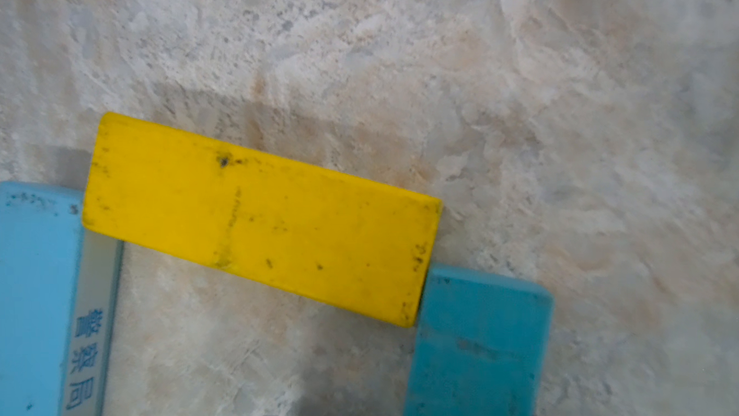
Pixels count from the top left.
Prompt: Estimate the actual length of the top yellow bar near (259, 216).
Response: 9.1 cm

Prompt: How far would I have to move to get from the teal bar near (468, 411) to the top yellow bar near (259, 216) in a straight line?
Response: 6.6 cm

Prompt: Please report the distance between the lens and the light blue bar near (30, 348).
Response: 10.1 cm

